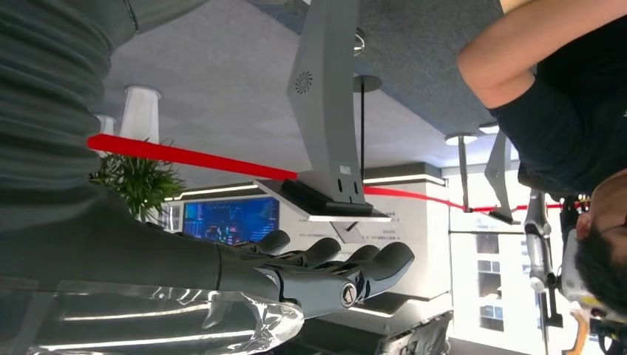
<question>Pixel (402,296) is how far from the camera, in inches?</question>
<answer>Roughly 208.1 in.</answer>
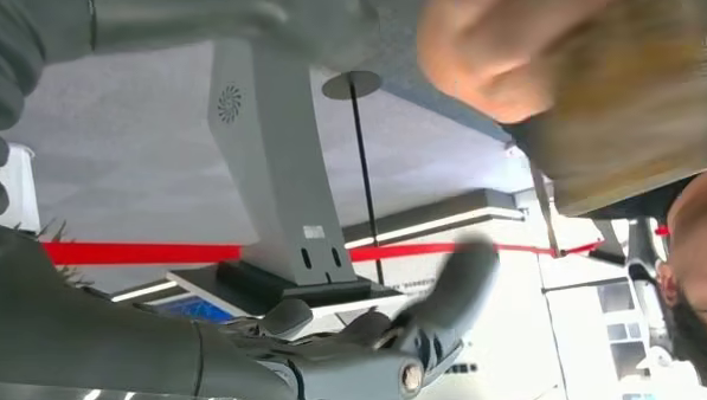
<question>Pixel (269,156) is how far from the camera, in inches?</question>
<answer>Roughly 48.0 in.</answer>
